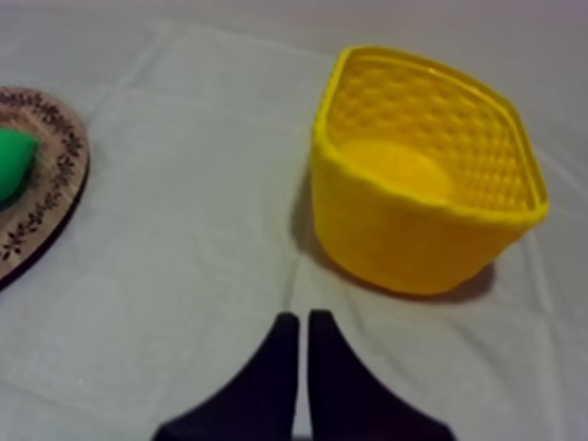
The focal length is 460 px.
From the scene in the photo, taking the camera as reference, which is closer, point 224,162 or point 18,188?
point 18,188

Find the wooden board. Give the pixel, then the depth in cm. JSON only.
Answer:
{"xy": [49, 176], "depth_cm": 35.3}

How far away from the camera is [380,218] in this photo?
11.18 inches

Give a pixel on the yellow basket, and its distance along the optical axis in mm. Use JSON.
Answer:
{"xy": [407, 246], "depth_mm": 297}

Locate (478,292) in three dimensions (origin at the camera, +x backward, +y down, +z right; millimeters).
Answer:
(-360, 61, 155)

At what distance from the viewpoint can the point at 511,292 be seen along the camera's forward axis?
1.201 ft

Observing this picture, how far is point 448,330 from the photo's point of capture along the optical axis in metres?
0.33

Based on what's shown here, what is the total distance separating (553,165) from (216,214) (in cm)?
43.7

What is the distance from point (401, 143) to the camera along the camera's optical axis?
18.53 inches

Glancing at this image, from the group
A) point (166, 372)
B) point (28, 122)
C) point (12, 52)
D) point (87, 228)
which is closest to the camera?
point (166, 372)

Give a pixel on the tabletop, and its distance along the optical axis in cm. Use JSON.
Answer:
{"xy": [186, 270], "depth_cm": 32.6}

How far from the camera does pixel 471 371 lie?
0.31 m

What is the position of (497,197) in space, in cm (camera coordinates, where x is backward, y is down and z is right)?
(-37.1, -2.0, 17.7)

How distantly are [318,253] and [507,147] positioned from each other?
0.662 feet

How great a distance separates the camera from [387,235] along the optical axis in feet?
0.96

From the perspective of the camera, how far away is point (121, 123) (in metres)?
0.43

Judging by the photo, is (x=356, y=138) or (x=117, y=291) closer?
(x=117, y=291)

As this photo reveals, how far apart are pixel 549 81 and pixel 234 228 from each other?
1.706ft

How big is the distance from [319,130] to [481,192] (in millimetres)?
194

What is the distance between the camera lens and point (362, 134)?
1.520 feet
